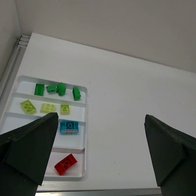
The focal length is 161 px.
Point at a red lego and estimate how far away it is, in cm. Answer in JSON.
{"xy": [65, 163], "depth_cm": 47.7}
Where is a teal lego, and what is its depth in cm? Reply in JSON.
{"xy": [69, 127], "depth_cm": 53.1}
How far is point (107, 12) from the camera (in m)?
0.735
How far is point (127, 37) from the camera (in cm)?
85.0
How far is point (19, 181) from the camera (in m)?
0.086
